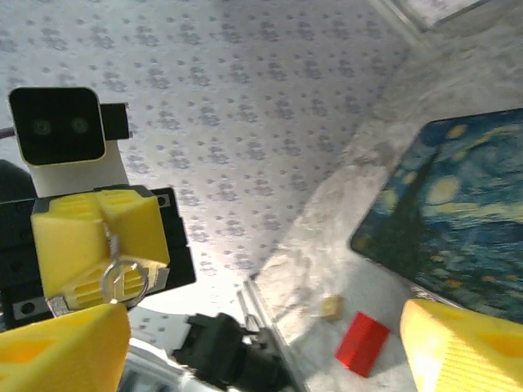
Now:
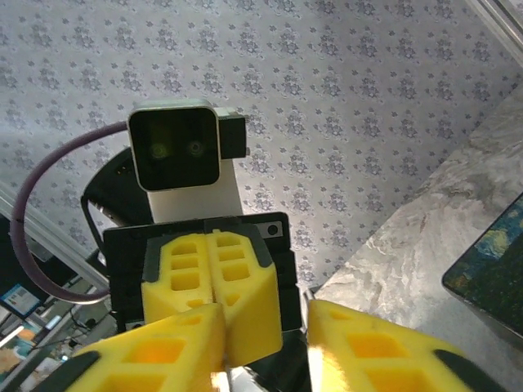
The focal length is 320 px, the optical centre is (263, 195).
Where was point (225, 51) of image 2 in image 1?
[123, 47]
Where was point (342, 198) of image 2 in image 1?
[267, 182]
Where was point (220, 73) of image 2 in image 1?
[121, 71]
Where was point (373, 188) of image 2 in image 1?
[295, 169]
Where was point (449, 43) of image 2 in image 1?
[343, 24]
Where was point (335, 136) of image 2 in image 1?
[250, 123]
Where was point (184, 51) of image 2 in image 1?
[77, 51]
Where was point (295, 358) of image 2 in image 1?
[230, 343]
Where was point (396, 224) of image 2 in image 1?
[319, 199]
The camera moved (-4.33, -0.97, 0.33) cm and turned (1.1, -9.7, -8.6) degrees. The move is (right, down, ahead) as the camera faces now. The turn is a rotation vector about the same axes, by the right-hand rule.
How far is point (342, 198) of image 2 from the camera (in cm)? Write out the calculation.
In image 1: (267, 182)
Lens distortion: small
Corrected for the turn = (267, 182) rotated by (-1.1, 9.7, 8.6) degrees = (323, 193)
Disparity in x = 323 - 342 = -19 px
Pixels from centre = 323 - 263 = 60 px
Depth = (focal length * move right - pixels from centre * move ahead) / disparity = (320 * (-4.33) - 60 * 0.33) / (-19) = (-1385.6 - 19.8) / (-19) = -1405.4 / (-19) = 74.0 cm
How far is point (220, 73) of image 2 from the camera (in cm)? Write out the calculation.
In image 1: (121, 71)
Lens distortion: small
Corrected for the turn = (121, 71) rotated by (-1.1, 9.7, 8.6) degrees = (200, 70)
Disparity in x = 200 - 220 = -20 px
Pixels from centre = 200 - 263 = -63 px
Depth = (focal length * move right - pixels from centre * move ahead) / disparity = (320 * (-4.33) - (-63) * 0.33) / (-20) = (-1385.6 - (-20.79)) / (-20) = -1364.81 / (-20) = 68.2 cm
